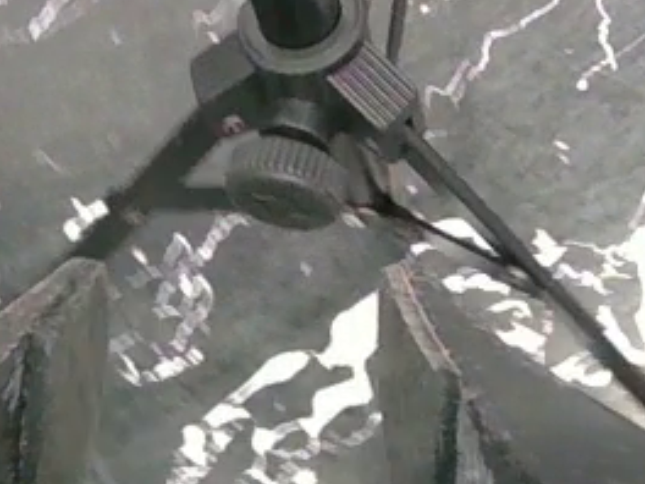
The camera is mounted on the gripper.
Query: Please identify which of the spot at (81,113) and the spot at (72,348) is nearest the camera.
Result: The spot at (72,348).
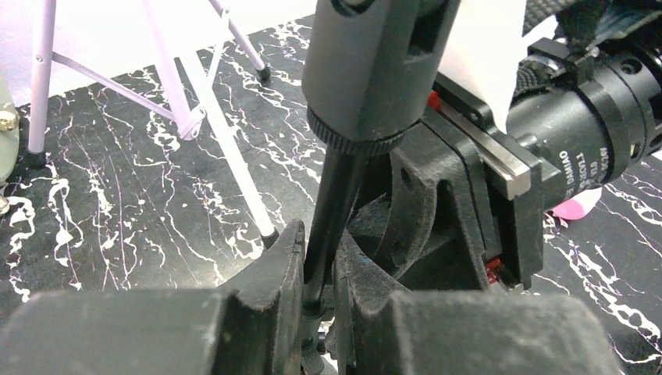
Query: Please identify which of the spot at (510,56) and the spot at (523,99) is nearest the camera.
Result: The spot at (510,56).
